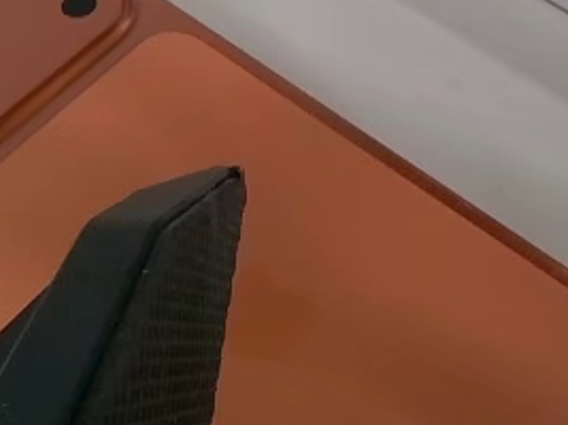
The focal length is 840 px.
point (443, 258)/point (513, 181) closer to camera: Point (443, 258)
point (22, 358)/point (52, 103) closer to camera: Point (22, 358)
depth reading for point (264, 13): 7.4 inches
